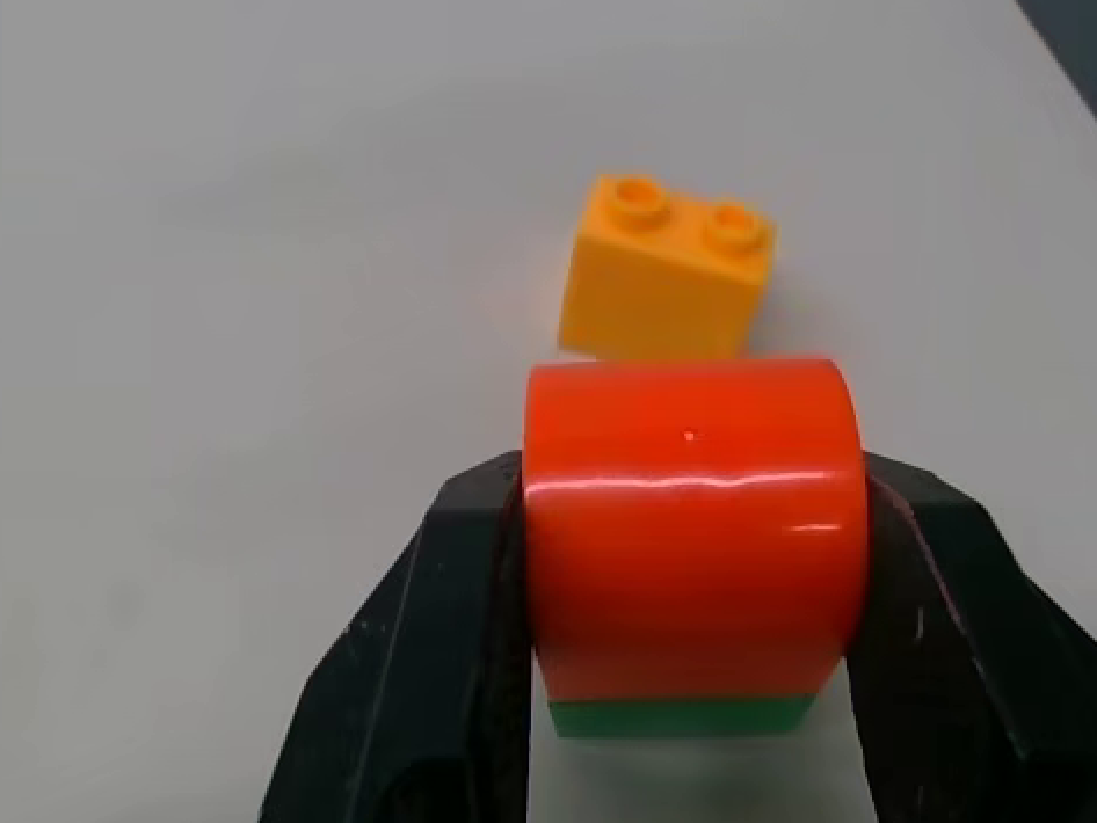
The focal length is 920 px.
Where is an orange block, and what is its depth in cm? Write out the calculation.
Position in the image: (696, 513)
Endpoints: (528, 534), (866, 526)
Size in the image = √((866 − 528)² + (534 − 526)²) = 338 px
Real size ≈ 3.0 cm
Depth = focal length × real size ÷ size in the image = 920 × 3.0 ÷ 338 = 8.2 cm
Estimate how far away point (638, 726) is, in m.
0.103
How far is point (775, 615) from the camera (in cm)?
8.2
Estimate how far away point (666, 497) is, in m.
0.081
